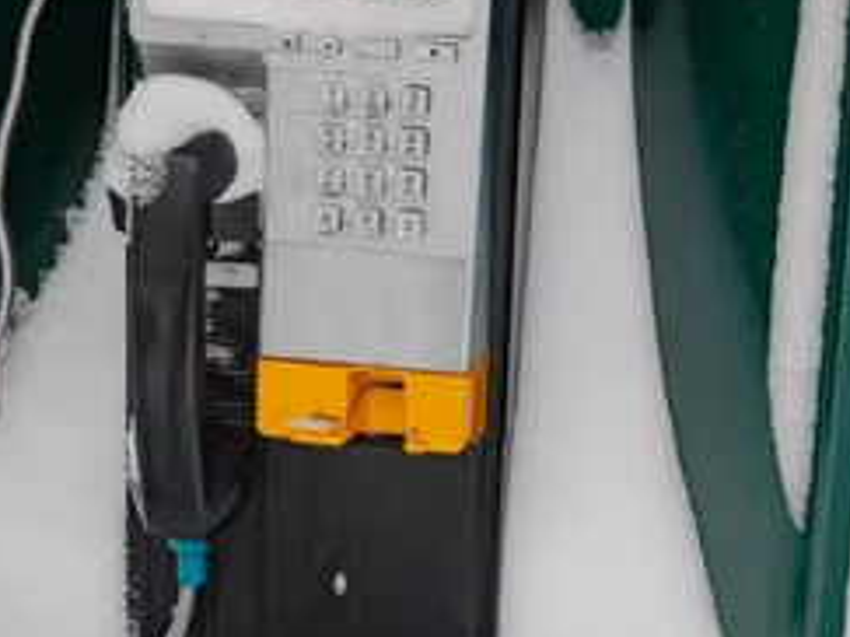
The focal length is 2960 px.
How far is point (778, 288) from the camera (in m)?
1.535
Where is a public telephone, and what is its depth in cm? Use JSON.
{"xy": [362, 197], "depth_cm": 152.6}
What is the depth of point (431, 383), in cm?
154.8
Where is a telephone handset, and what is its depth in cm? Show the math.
Position in the image: (176, 348)
Opposite edges: (176, 148), (180, 537)
Apparent span = √((180 − 176)² + (537 − 148)²) = 389 px
True span ≈ 20.3 cm
Distance from the camera = focal length × true span / apparent span = 2960 × 20.3 / 389 = 154.5 cm
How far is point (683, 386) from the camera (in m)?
1.672
